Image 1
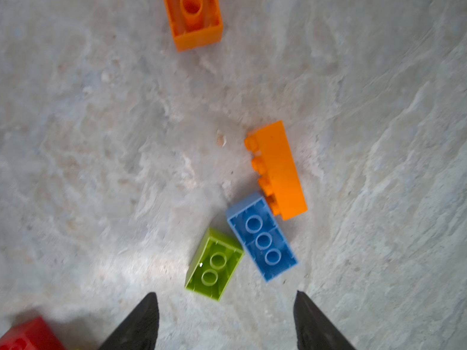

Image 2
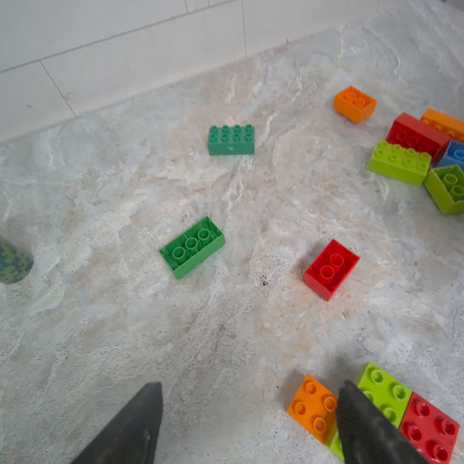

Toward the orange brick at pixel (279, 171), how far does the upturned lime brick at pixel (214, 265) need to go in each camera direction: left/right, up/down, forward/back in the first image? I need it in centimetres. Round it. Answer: 5 cm to the right, 7 cm up and 2 cm back
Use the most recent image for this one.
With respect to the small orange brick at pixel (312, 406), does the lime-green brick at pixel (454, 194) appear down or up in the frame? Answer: Up
